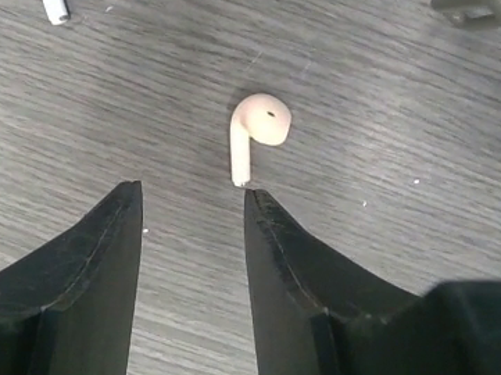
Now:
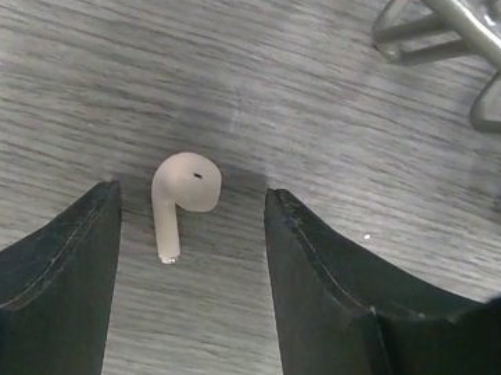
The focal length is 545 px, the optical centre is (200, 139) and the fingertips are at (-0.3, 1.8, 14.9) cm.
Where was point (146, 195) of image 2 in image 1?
[226, 127]
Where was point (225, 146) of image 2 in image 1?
[297, 91]
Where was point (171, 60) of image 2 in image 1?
[256, 13]
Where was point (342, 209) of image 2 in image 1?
[395, 154]
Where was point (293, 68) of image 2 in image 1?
[363, 26]
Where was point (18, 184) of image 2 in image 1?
[120, 109]
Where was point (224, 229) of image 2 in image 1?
[289, 163]
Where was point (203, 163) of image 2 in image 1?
[276, 104]
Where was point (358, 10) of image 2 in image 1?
out of view
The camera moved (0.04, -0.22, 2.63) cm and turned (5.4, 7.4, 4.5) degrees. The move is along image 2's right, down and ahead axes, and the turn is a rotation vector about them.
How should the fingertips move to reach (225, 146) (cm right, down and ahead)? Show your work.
Match in image 1: (297, 91)
Lens distortion: small
Corrected for the turn = (297, 91) rotated by (-5.4, -7.4, -4.5) degrees = (223, 138)
Parallax in y = 138 − 146 = -8 px, too small to triangulate
Depth ≈ 15.3 cm
Right of the camera = (x − centre x) × depth / focal length = (225 − 200) × 15.3 / 545 = 0.7 cm
Down from the camera = (y − centre y) × depth / focal length = (146 − 139) × 15.3 / 545 = 0.2 cm
Offset = (right, down, depth) − fingertips = (0.7, 0.2, 15.3) − (-0.3, 1.8, 14.9) = (1.0, -1.6, 0.4) cm
Between the fingers? maybe
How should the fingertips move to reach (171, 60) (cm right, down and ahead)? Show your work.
Match in image 1: (256, 13)
Lens distortion: small
Corrected for the turn = (256, 13) rotated by (-5.4, -7.4, -4.5) degrees = (177, 65)
Parallax in x = 177 − 171 = 6 px, too small to triangulate
Depth ≈ 15.0 cm
Right of the camera = (x − centre x) × depth / focal length = (171 − 200) × 15.0 / 545 = -0.8 cm
Down from the camera = (y − centre y) × depth / focal length = (60 − 139) × 15.0 / 545 = -2.2 cm
Offset = (right, down, depth) − fingertips = (-0.8, -2.2, 15.0) − (-0.3, 1.8, 14.9) = (-0.5, -4.0, 0.1) cm
Between the fingers? no
